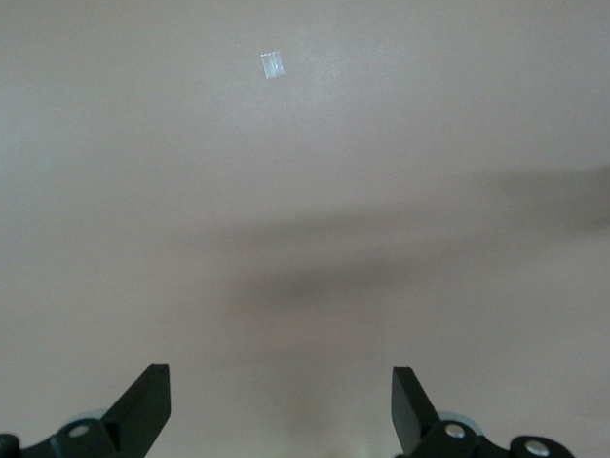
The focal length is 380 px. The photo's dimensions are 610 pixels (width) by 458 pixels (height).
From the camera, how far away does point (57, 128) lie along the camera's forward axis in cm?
50.2

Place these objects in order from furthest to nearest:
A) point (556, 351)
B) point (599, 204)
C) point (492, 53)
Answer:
point (556, 351), point (599, 204), point (492, 53)

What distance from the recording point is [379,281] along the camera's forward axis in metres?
0.544

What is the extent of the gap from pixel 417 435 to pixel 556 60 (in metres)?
0.520

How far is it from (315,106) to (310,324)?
311mm

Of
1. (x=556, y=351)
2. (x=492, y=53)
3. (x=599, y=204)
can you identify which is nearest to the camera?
(x=492, y=53)

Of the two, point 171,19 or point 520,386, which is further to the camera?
point 520,386

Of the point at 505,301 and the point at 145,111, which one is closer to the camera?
the point at 145,111

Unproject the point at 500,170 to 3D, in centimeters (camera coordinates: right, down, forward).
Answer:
(25.9, -7.8, 49.8)

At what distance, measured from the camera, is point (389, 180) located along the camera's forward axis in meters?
0.507

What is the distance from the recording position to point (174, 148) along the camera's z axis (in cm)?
50.5

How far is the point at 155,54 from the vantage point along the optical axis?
1.555 feet

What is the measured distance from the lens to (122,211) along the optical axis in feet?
1.742

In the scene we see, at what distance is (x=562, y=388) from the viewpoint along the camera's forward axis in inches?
22.78

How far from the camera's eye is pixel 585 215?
0.509 meters

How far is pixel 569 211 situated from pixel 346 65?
0.359 meters

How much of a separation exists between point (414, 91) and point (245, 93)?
215 millimetres

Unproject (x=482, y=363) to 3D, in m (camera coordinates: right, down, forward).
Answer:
(0.272, 0.207, 0.573)

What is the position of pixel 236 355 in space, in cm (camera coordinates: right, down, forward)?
(-10.6, 19.5, 58.2)

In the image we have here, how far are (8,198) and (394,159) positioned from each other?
1.768 ft

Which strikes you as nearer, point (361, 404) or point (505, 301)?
point (505, 301)

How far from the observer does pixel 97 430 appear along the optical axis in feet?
0.342

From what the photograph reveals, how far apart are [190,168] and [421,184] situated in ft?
1.025
